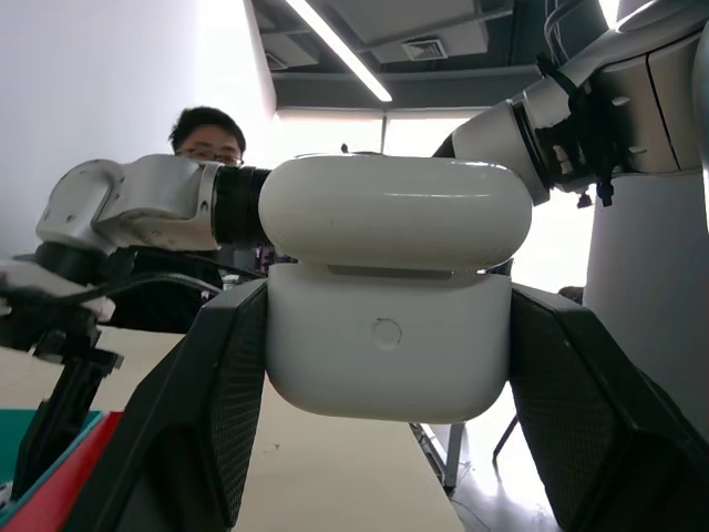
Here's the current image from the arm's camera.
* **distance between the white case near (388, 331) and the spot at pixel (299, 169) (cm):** 3.6
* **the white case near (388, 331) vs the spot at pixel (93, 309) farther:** spot at pixel (93, 309)
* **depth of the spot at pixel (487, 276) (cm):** 8.8
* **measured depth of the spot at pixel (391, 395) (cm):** 8.5
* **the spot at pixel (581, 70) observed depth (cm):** 23.0
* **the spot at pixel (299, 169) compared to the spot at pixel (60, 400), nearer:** spot at pixel (299, 169)
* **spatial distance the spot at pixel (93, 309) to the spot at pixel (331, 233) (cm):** 24.4
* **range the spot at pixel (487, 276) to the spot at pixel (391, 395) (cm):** 3.0
